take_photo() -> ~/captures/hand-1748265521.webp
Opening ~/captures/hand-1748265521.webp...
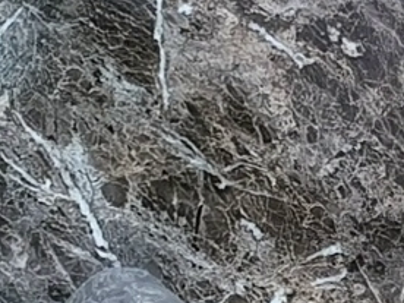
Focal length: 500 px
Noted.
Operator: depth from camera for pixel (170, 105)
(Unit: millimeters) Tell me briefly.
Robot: Pixel (170, 105) lies at roughly 289 mm from the camera.
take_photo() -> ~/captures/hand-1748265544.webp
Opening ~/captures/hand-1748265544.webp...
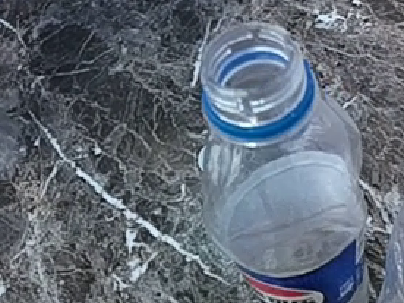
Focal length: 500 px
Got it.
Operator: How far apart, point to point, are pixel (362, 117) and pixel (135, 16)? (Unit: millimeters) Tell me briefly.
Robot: Straight-line distance, pixel (362, 117) to pixel (135, 16): 274 mm.
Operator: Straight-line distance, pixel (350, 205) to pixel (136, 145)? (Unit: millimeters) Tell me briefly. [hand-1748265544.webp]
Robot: Pixel (350, 205) and pixel (136, 145) are 270 mm apart.
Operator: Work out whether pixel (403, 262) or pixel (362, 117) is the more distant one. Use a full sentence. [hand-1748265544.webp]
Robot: Between pixel (403, 262) and pixel (362, 117), the more distant from the lens is pixel (362, 117).
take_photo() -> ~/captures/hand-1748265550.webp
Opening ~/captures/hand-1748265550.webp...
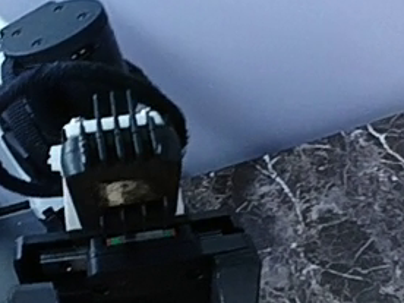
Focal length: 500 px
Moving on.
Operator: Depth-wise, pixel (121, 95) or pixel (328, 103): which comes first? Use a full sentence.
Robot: Of pixel (121, 95) and pixel (328, 103), the camera is closer to pixel (121, 95).
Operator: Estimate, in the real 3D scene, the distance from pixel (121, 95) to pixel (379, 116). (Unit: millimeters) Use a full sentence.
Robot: In the real scene, pixel (121, 95) and pixel (379, 116) are separated by 693 mm, point to point.
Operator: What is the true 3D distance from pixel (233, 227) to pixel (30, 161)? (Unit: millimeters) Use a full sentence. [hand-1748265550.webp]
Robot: The vector from pixel (233, 227) to pixel (30, 161) has a length of 146 mm.
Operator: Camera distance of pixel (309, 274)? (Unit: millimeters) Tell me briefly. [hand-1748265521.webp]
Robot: By my estimate, pixel (309, 274) is 292 mm from the camera.
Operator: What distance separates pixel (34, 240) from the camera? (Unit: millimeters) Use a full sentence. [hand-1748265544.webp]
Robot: Seen from the camera, pixel (34, 240) lies at a depth of 399 mm.
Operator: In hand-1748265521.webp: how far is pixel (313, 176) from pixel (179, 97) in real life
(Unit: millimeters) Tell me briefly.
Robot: The Euclidean distance from pixel (179, 97) to pixel (313, 176) measures 93 mm.
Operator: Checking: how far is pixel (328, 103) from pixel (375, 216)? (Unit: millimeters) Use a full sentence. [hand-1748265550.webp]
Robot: The segment joining pixel (328, 103) and pixel (375, 216) has a length of 226 mm.
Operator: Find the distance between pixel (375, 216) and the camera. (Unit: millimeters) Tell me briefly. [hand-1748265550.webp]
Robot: The distance from the camera to pixel (375, 216) is 586 mm.
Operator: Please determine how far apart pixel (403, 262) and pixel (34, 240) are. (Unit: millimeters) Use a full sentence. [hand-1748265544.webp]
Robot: Pixel (34, 240) lies at a distance from pixel (403, 262) of about 316 mm.
